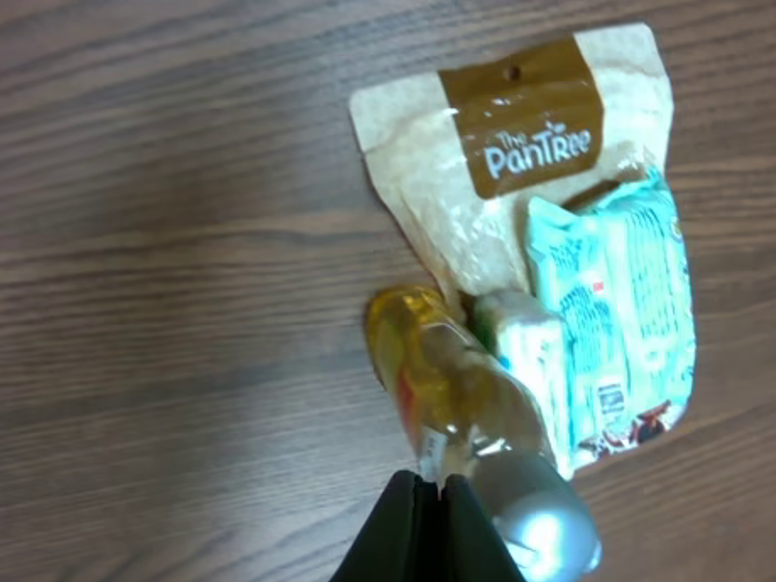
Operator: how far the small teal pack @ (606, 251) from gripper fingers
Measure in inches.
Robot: approx 7.2 inches
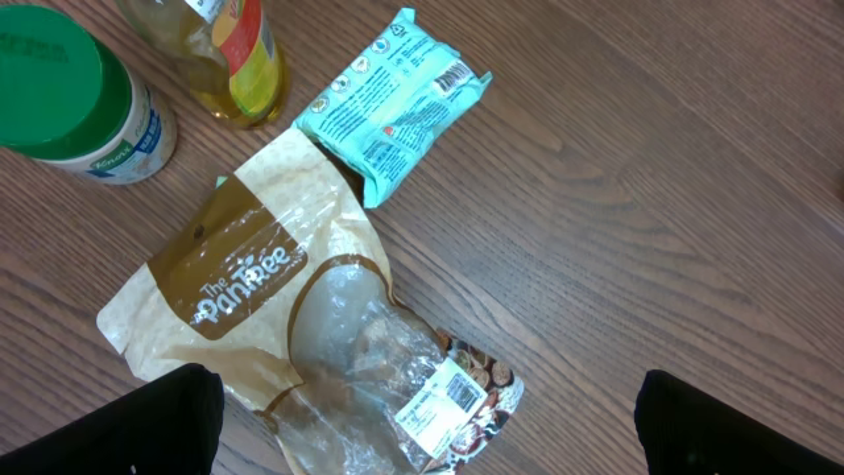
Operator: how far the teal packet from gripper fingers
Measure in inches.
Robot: approx 8.2 inches
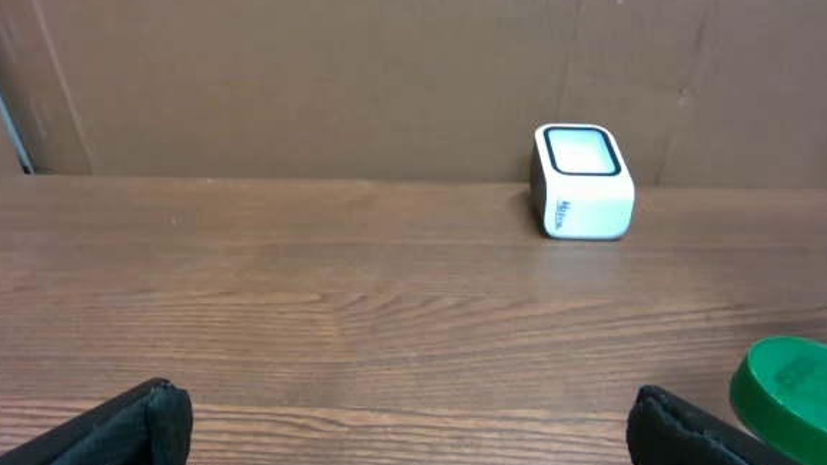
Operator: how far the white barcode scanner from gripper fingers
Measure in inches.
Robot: approx 16.8 inches
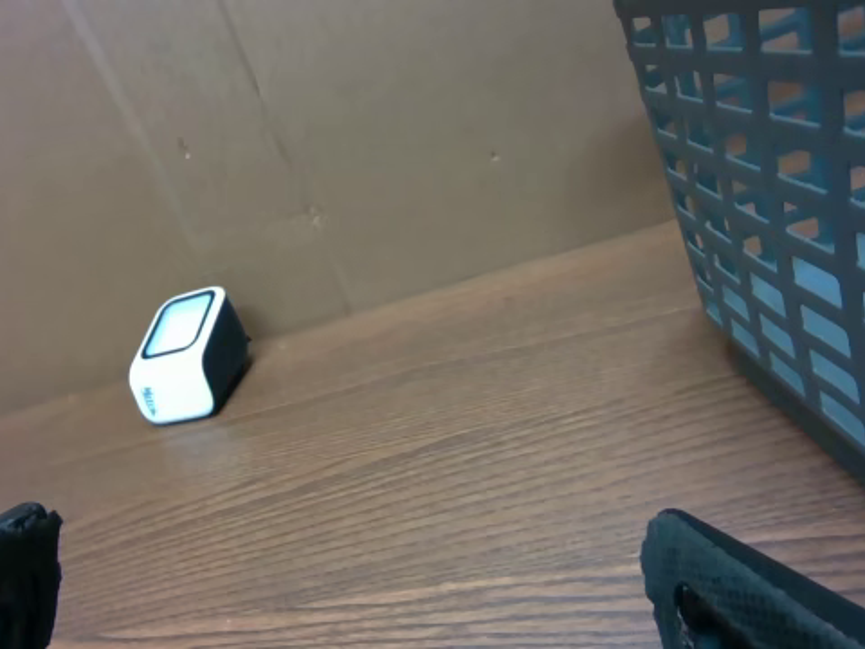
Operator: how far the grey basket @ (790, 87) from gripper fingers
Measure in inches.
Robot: approx 8.2 inches
